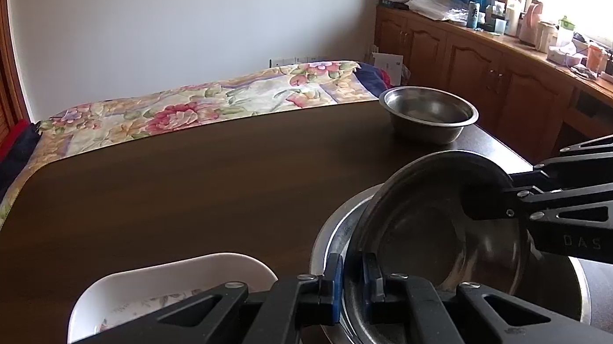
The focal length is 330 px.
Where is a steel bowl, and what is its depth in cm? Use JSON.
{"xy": [441, 114], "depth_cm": 46.5}
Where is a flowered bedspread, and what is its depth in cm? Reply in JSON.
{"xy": [103, 123], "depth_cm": 95.7}
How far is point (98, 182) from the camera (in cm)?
31.0
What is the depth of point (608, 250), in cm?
10.8
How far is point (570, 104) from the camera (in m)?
1.07
